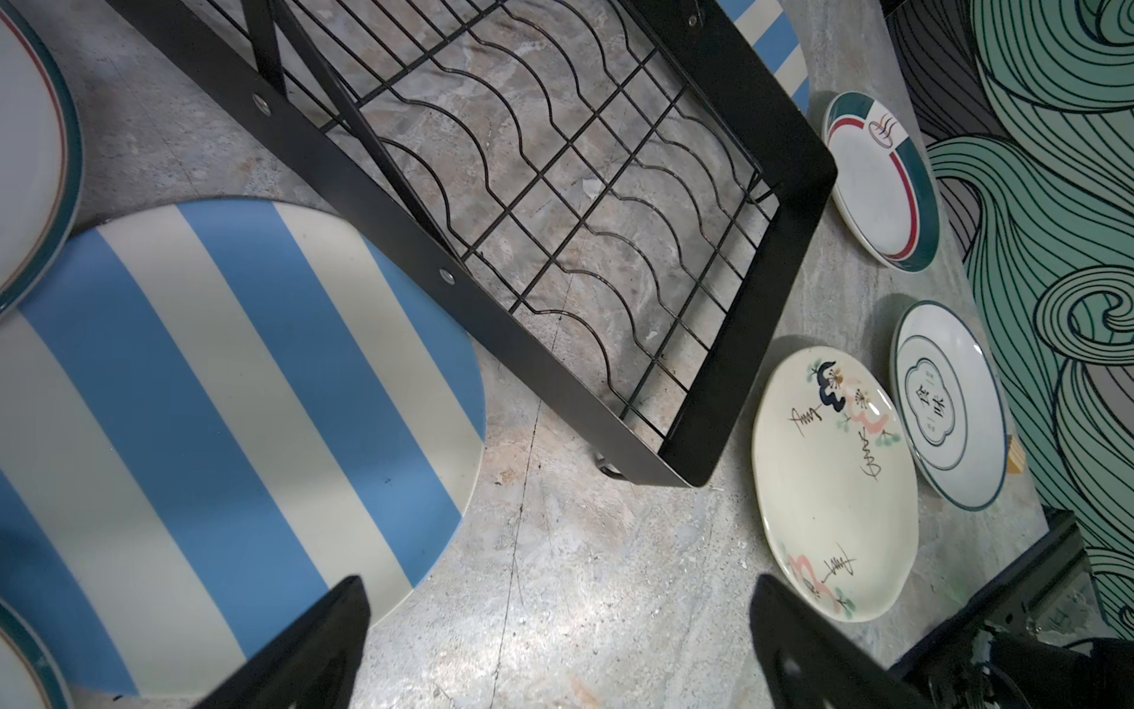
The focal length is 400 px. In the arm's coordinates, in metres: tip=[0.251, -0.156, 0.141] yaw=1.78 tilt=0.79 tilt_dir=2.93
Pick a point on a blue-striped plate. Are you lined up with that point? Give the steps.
Blue-striped plate: pixel (214, 399)
Spot straight below the gripper: (461, 526)
Gap right in the picture ~ -0.113 m
Gap up in the picture ~ 0.056 m
Picture right, in the arm's axes = (cos(yaw), sin(yaw)) = (cos(1.78), sin(1.78)) = (-0.208, 0.978)
Picture up, in the arm's axes = (-sin(yaw), cos(yaw)) = (-0.978, -0.208)
Move = gap right * picture right + gap up * picture up = -0.113 * (-0.208, 0.978) + 0.056 * (-0.978, -0.208) = (-0.031, -0.122) m
New position = tip + move = (0.251, -0.156) + (-0.031, -0.122) = (0.220, -0.278) m
Length of the move = sqrt((-0.031)**2 + (-0.122)**2) = 0.126 m
Lined up (within 0.02 m)? 0.126 >= 0.02, so no
